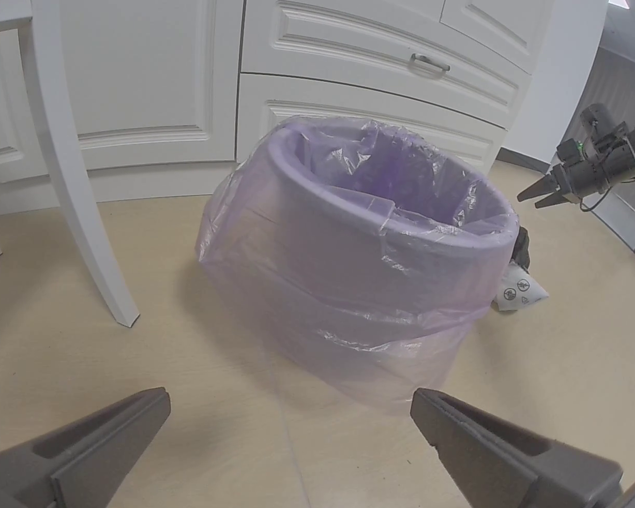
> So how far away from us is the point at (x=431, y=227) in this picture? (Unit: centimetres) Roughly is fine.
roughly 14 cm
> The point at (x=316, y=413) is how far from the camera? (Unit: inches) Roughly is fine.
roughly 11 in
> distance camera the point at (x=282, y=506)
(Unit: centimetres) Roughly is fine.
roughly 20 cm
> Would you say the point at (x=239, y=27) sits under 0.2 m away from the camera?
no
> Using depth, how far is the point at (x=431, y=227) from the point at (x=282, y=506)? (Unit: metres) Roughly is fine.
roughly 0.28 m
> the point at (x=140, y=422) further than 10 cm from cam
no
